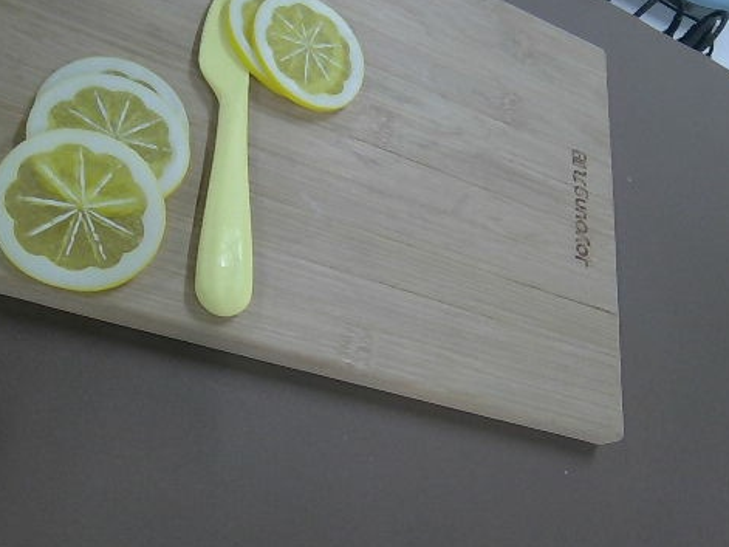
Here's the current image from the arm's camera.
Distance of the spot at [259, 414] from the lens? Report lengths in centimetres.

28.2 cm.

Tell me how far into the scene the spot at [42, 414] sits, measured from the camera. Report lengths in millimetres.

246 mm.

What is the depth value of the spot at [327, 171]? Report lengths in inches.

12.5 in.

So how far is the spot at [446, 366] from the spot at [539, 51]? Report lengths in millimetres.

205 mm.

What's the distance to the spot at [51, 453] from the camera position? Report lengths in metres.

0.243 m.

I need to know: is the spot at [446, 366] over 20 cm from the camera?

Yes.

